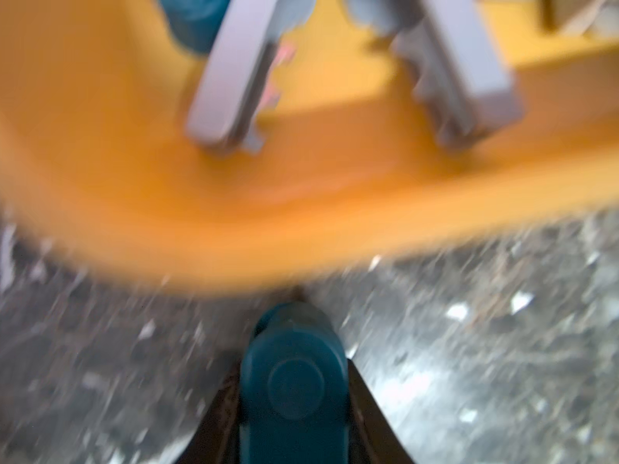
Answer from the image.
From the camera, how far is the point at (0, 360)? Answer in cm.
Its depth is about 10.0 centimeters.
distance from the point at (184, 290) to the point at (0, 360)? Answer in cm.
It's about 8.0 centimeters.
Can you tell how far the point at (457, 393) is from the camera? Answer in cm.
It's 11.7 centimeters away.
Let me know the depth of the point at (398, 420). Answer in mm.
114 millimeters, roughly.
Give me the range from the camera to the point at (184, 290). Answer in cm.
The camera is 10.8 centimeters from the point at (184, 290).
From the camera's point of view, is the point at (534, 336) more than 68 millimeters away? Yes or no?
yes
